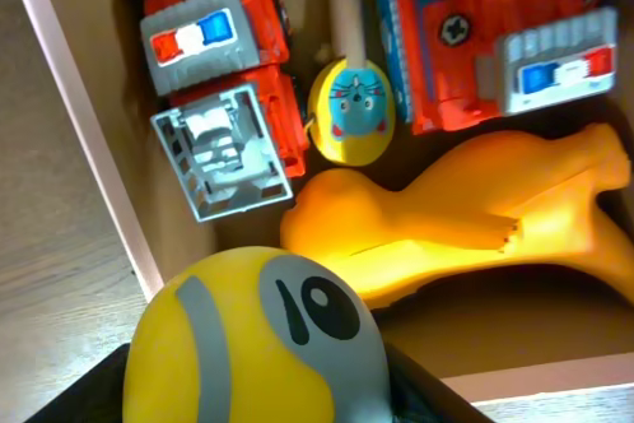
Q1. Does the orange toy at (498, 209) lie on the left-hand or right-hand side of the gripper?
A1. right

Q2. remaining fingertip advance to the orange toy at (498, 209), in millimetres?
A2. 74

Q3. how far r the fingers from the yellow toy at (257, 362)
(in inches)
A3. 1.1

